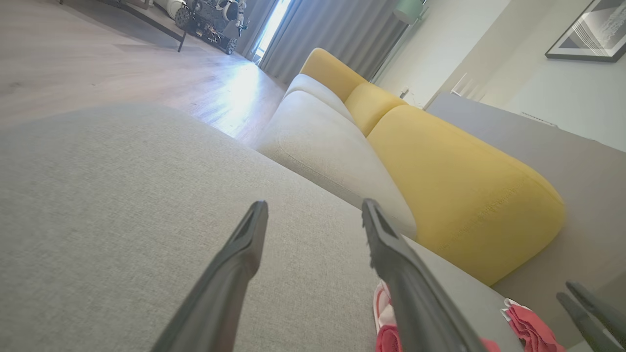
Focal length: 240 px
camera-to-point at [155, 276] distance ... 17.8 centimetres.
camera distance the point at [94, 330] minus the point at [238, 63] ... -266.6 centimetres.
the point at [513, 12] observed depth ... 153.5 centimetres.
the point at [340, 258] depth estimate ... 31.5 centimetres.
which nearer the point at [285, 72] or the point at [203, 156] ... The point at [203, 156].
